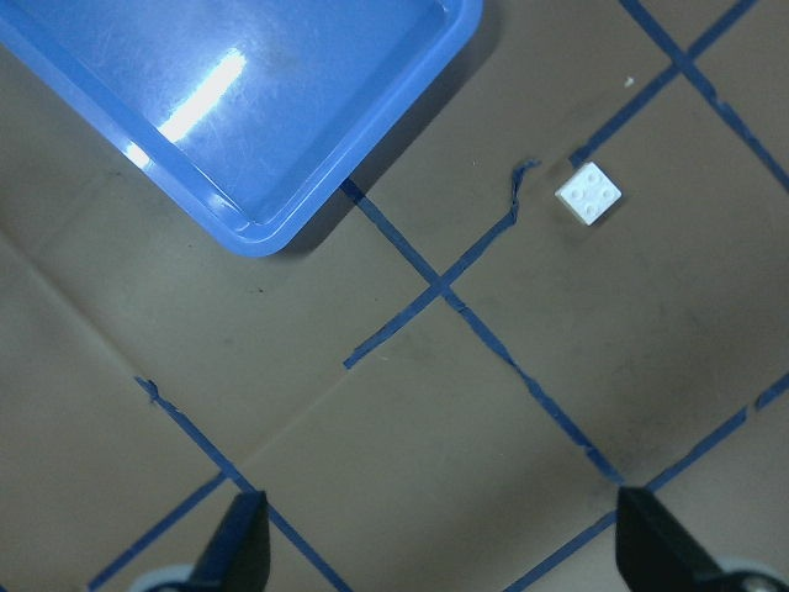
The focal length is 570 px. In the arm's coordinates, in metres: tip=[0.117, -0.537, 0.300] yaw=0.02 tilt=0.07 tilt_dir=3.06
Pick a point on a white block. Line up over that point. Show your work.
White block: at (589, 191)
Going straight down, the gripper lands at: (438, 328)
Error right in the picture ≈ 0.111 m
Error up in the picture ≈ 0.103 m
Picture right, in the arm's axes = (cos(yaw), sin(yaw)) = (cos(0.02), sin(0.02)) = (1.000, 0.020)
Picture up, in the arm's axes = (-sin(yaw), cos(yaw)) = (-0.020, 1.000)
Move = error right × picture right + error up × picture up = 0.111 × (1.000, 0.020) + 0.103 × (-0.020, 1.000) = (0.109, 0.105) m
New position = tip + move = (0.117, -0.537) + (0.109, 0.105) = (0.226, -0.432) m
Distance to move = √(0.109² + 0.105²) = 0.151 m
Already lined up (within 0.02 m)? 0.151 ≥ 0.02, so no
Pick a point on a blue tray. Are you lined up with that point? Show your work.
Blue tray: at (248, 105)
Going straight down, the gripper lands at: (438, 328)
Error right in the picture ≈ -0.142 m
Error up in the picture ≈ 0.178 m
Picture right, in the arm's axes = (cos(yaw), sin(yaw)) = (cos(0.02), sin(0.02)) = (1.000, 0.020)
Picture up, in the arm's axes = (-sin(yaw), cos(yaw)) = (-0.020, 1.000)
Move = error right × picture right + error up × picture up = -0.142 × (1.000, 0.020) + 0.178 × (-0.020, 1.000) = (-0.146, 0.175) m
New position = tip + move = (0.117, -0.537) + (-0.146, 0.175) = (-0.029, -0.362) m
Distance to move = √((-0.146)² + 0.175²) = 0.228 m
Lined up (within 0.02 m)? 0.228 ≥ 0.02, so no
